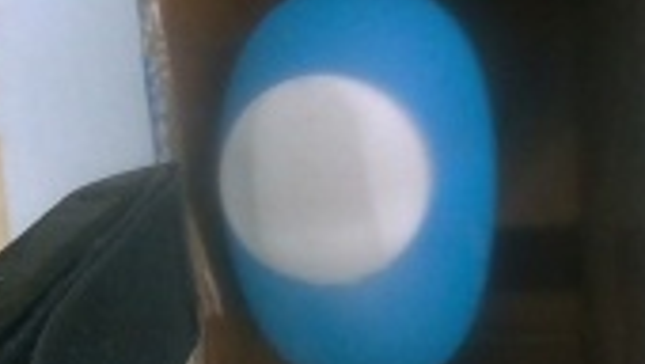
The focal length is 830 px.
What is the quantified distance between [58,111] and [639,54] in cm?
24.4

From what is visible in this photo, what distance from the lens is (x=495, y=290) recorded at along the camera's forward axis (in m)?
0.32

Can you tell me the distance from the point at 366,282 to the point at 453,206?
0.062 feet

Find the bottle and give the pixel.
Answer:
[354,191]

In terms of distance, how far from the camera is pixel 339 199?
0.409 ft

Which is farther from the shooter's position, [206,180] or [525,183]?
[525,183]

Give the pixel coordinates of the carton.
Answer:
(635, 164)

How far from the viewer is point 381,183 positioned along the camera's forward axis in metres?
0.12

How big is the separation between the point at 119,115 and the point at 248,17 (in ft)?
0.51

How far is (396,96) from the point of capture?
12.8cm

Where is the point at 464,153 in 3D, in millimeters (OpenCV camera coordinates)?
(24, -5, 137)

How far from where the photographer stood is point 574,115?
1.007 feet

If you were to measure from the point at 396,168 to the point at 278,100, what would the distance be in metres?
0.02

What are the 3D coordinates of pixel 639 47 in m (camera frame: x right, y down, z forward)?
(0.071, -0.030, 0.175)

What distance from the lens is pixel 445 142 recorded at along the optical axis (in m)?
0.13

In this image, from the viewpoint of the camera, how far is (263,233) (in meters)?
0.13

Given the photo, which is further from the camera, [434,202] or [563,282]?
[563,282]

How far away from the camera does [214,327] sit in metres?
0.17
